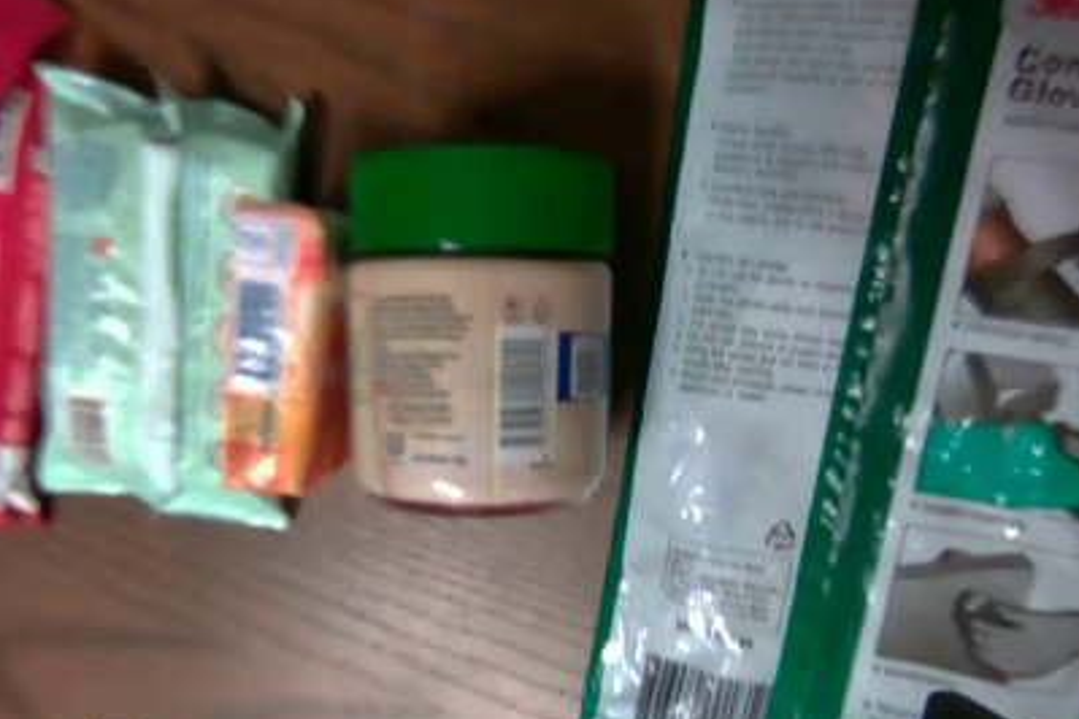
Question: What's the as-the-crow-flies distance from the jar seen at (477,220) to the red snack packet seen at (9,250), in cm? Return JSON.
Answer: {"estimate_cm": 18.0}

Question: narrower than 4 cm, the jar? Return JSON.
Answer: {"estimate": false}

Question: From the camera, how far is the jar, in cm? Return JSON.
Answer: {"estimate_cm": 19.3}

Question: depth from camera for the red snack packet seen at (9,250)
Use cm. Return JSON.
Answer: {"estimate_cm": 28.3}

